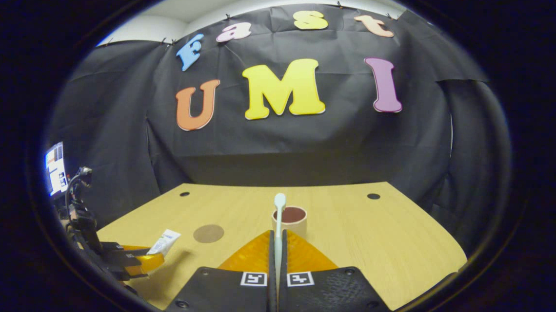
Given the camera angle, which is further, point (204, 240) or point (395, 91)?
point (395, 91)

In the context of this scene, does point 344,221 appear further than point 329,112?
No

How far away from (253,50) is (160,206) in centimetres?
94.4

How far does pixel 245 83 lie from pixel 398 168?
2.721 ft

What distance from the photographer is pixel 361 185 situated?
1.923ft

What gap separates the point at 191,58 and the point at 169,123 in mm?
519

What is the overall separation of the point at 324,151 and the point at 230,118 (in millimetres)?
453

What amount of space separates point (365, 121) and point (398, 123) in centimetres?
16.2

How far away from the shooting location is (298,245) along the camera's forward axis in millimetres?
105

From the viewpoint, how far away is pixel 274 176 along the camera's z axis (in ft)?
2.23

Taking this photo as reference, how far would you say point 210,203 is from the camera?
0.54 metres

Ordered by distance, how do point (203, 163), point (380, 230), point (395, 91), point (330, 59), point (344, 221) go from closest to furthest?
1. point (380, 230)
2. point (344, 221)
3. point (395, 91)
4. point (330, 59)
5. point (203, 163)

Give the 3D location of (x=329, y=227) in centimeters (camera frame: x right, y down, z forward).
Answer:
(13.8, 21.1, 35.8)

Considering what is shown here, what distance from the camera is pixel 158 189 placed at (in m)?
0.80

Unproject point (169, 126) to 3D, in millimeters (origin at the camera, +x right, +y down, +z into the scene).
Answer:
(-650, -215, 766)

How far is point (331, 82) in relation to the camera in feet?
1.84

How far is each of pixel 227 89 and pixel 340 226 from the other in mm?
792

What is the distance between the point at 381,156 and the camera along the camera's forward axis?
1.830 ft

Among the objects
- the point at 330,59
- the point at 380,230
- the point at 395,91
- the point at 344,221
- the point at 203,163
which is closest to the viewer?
the point at 380,230

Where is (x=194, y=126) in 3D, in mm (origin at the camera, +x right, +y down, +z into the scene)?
(-446, -184, 740)

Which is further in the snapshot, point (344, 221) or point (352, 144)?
point (352, 144)

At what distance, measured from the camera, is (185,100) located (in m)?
0.74

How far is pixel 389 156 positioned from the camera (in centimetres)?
54.6
